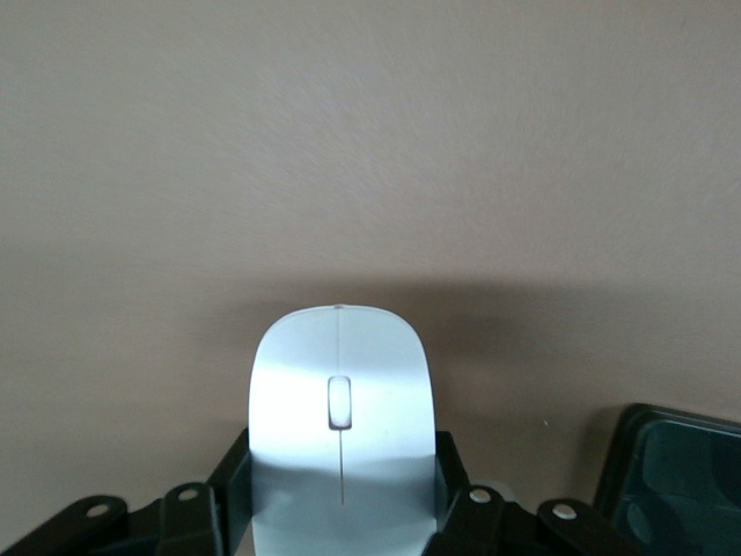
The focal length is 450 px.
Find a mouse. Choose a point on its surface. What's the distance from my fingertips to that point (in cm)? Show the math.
Where the fingertips would meet: pixel (345, 452), depth ≈ 16.4 cm
Mouse: pixel (340, 417), depth ≈ 13.7 cm
Forward = object depth - fingertip depth = 13.7 - 16.4 = -2.7 cm
Right of the fingertips ≈ 0.0 cm
Down from the fingertips ≈ -2.1 cm
Distance = sqrt(forward^2 + right^2 + down^2) = sqrt((-2.7)^2 + 0.0^2 + (-2.1)^2) = 3.4 cm
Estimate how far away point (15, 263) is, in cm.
18.0
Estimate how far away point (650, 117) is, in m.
0.17
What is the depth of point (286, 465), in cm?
13.6
